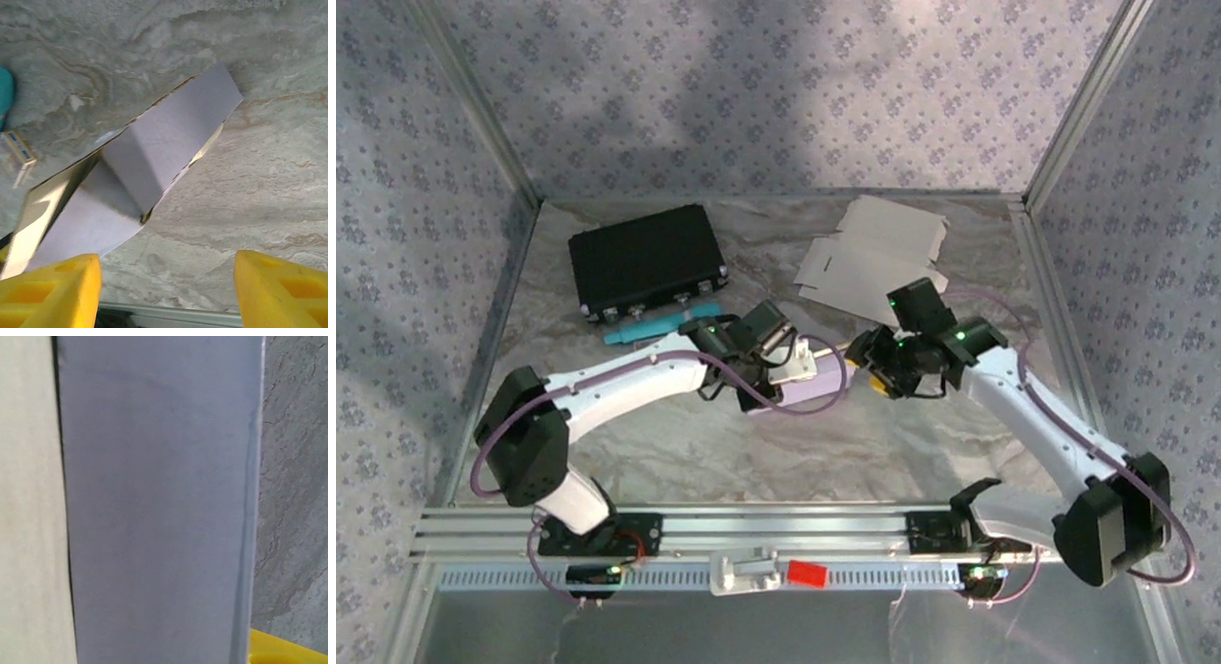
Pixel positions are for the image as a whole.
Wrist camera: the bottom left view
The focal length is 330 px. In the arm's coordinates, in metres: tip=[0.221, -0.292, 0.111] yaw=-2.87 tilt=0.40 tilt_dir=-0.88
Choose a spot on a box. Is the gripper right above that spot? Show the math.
Box: at (152, 501)
Where the gripper would land: (188, 564)
Gap right in the picture ≈ 0.006 m, ignoring height (the point only appears left of the landing spot because of the viewpoint)
Gap up in the picture ≈ 0.041 m
Picture right, in the arm's axes = (cos(yaw), sin(yaw)) = (cos(-2.87), sin(-2.87)) = (-0.963, -0.268)
Picture up, in the arm's axes = (-sin(yaw), cos(yaw)) = (0.268, -0.963)
Move = gap right × picture right + gap up × picture up = 0.006 × (-0.963, -0.268) + 0.041 × (0.268, -0.963) = (0.005, -0.041) m
New position = tip + move = (0.221, -0.292) + (0.005, -0.041) = (0.226, -0.333) m
Distance to move = √(0.005² + (-0.041)²) = 0.041 m
Lined up (within 0.02 m)? 0.041 ≥ 0.02, so no
